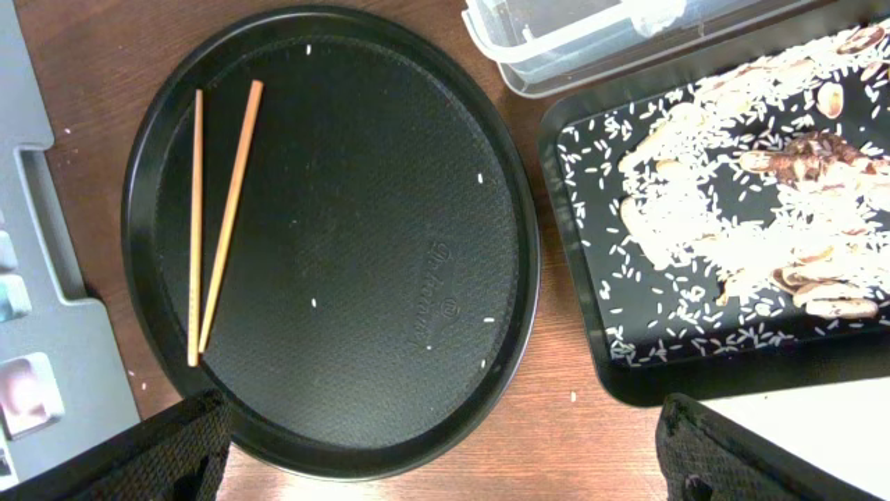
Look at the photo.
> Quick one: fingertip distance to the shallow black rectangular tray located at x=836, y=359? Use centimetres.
26.8 cm
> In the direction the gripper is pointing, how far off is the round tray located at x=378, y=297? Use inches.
9.0 in
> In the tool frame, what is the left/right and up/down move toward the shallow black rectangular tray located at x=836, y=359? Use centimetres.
21.8 cm right / 8.7 cm down
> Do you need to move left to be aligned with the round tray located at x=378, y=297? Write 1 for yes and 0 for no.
1
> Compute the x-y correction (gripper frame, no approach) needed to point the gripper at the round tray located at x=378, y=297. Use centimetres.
4.9 cm left / 10.6 cm down
